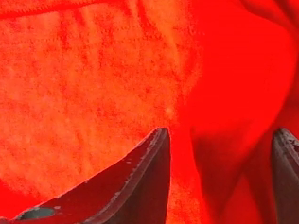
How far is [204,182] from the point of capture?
171 mm

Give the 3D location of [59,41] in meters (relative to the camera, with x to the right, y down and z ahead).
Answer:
(-0.044, -0.036, 0.217)

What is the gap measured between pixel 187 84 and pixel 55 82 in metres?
0.081

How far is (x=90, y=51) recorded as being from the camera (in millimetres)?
210

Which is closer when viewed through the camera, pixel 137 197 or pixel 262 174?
pixel 137 197

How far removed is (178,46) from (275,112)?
51 mm

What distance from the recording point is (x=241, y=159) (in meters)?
0.164

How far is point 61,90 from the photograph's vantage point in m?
0.220

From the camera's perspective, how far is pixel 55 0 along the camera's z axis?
0.215 m

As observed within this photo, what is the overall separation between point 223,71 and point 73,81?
3.41 inches

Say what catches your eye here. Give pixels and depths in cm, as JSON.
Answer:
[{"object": "clothing", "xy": [61, 32], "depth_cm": 21.6}]

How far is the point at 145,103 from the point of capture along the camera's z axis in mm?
201

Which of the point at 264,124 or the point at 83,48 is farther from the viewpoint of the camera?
the point at 83,48

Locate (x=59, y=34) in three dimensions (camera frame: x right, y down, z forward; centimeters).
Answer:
(-4.4, -4.0, 21.6)

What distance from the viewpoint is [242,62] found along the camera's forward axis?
0.525ft

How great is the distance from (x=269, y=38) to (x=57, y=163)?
5.07 inches

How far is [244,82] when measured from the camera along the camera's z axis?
0.160m

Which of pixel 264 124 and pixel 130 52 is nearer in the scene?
pixel 264 124
